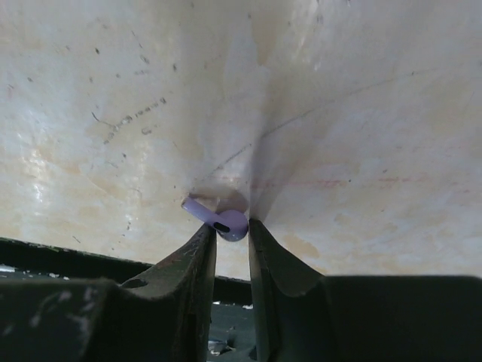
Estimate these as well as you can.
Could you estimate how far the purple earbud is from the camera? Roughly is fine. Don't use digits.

Five inches

